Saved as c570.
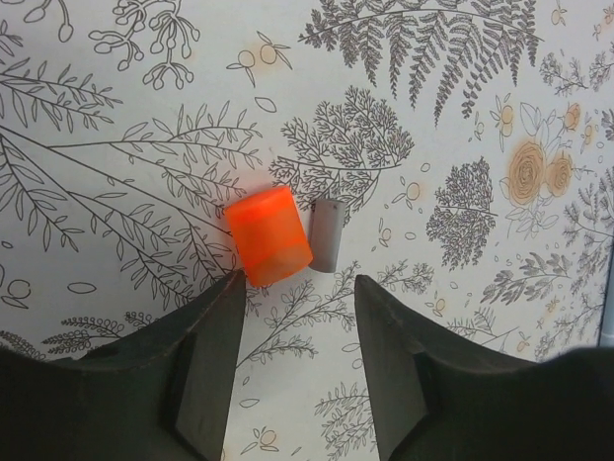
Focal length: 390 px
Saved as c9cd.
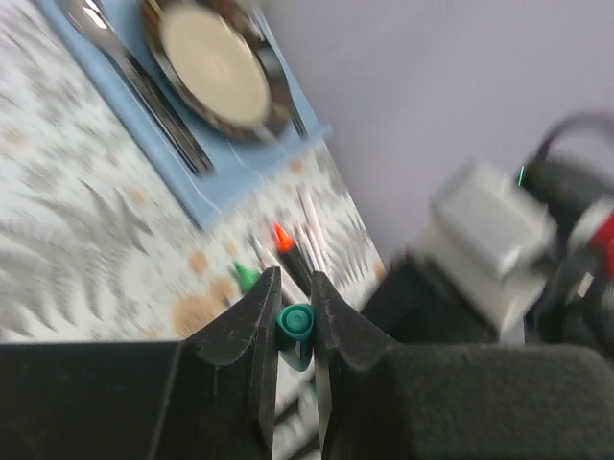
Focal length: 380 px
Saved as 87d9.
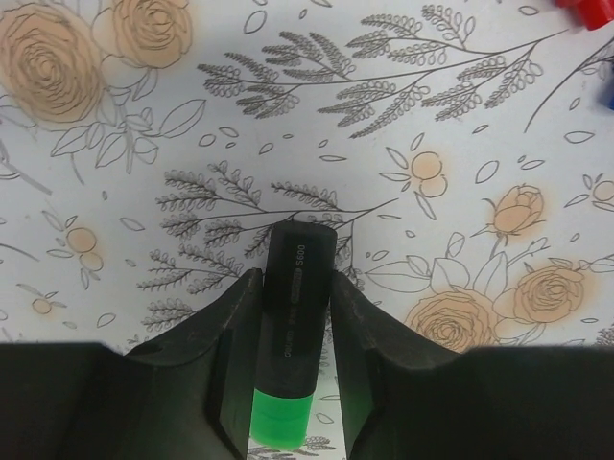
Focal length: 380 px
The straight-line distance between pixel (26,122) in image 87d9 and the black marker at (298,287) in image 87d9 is 5in.
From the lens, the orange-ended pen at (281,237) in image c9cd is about 18in away.
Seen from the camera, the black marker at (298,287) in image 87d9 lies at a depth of 5in.
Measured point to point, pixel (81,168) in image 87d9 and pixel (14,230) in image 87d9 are 2in apart.
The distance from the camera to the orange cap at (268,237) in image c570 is 5in.
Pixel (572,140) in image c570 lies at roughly 10in from the camera.
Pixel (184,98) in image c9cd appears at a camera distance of 15in.
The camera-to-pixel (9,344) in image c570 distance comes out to 5in.
